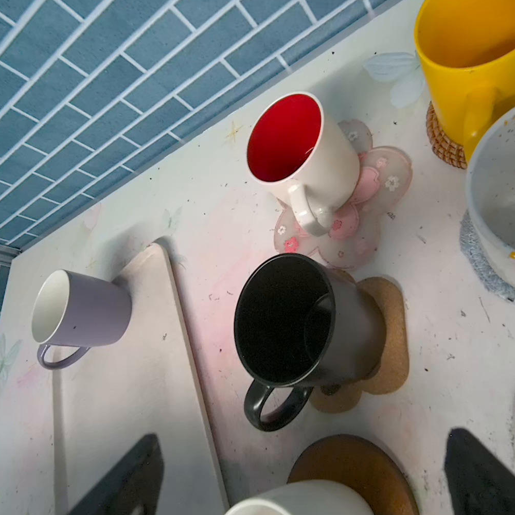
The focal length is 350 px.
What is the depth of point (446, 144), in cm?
30.9
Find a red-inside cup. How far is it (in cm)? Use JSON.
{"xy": [286, 131], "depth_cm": 34.5}
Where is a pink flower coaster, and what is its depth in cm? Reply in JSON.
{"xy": [348, 247], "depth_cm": 33.5}
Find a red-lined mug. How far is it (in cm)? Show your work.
Position in the image: (323, 179)
Edges: (262, 115), (346, 200)
Span in pixels = √((346 - 262)² + (200 - 115)²) = 120 px
Real span ≈ 11.2 cm
Distance = focal length · real span / span in pixels = 350 · 11.2 / 120 = 32.7 cm
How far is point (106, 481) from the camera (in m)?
0.075
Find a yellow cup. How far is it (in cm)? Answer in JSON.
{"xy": [488, 16], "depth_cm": 24.9}
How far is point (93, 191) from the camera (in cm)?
68.4
